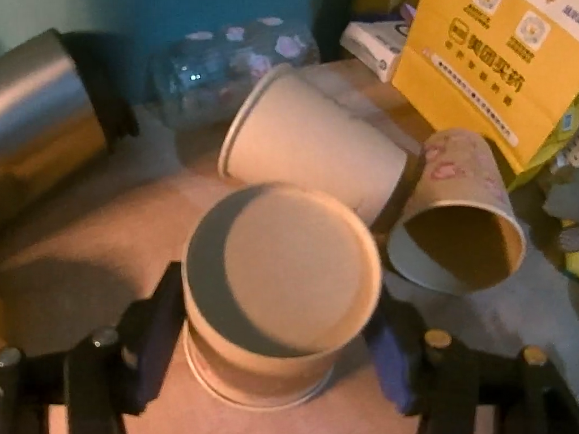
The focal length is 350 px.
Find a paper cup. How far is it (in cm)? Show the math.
Pixel: (291, 133)
Endpoints: (239, 110), (383, 206)
Size in the image = sqrt((383 - 239)^2 + (206 - 110)^2) = 173 px
True size ≈ 8.4 cm
Depth = focal length * true size / size in the image = 350 * 8.4 / 173 = 17.0 cm
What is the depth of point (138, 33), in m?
0.202
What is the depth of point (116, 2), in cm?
18.0
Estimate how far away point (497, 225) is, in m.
0.170
